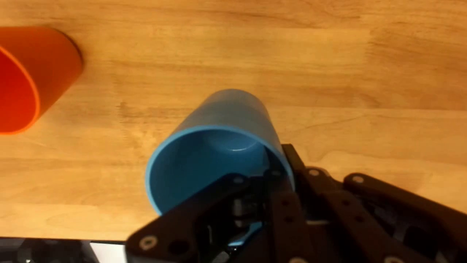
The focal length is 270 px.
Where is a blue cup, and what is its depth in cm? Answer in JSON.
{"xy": [217, 144], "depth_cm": 22.0}
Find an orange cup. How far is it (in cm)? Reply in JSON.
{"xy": [41, 62], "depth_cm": 20.3}
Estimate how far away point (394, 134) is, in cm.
29.1
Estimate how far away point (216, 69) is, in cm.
26.1
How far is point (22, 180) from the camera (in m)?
0.346
